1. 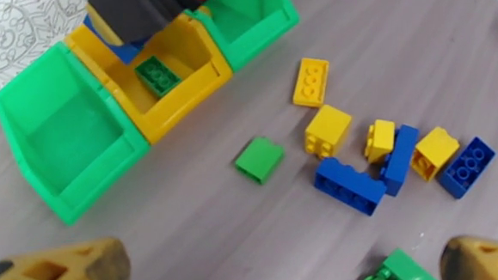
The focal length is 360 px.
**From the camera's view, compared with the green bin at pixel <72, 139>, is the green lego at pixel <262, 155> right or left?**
right

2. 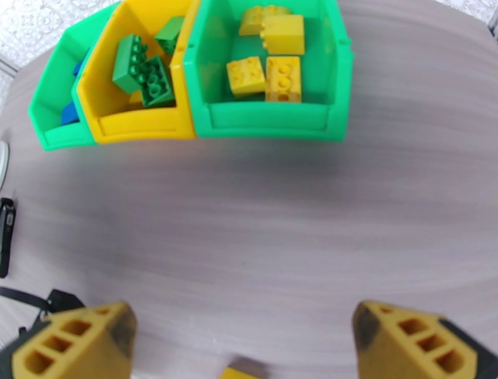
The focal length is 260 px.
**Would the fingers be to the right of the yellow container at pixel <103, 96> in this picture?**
yep

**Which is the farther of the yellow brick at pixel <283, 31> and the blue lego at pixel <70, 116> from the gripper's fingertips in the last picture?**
blue lego

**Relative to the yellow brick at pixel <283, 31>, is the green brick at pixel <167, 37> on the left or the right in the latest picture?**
left

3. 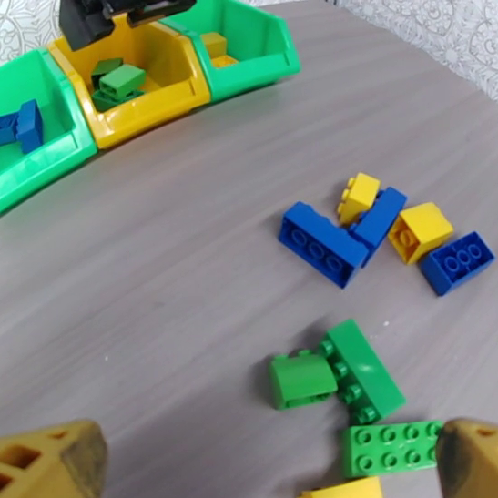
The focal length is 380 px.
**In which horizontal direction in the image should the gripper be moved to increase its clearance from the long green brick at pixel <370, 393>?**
left

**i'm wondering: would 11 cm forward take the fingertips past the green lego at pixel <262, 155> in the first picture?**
nope

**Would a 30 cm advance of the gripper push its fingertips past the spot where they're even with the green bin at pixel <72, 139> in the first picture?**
yep

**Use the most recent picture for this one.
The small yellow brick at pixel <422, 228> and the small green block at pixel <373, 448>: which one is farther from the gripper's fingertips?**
small yellow brick

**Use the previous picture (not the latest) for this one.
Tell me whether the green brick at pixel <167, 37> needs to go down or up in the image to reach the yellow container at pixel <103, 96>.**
down

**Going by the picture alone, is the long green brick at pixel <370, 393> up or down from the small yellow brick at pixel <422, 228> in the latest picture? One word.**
down

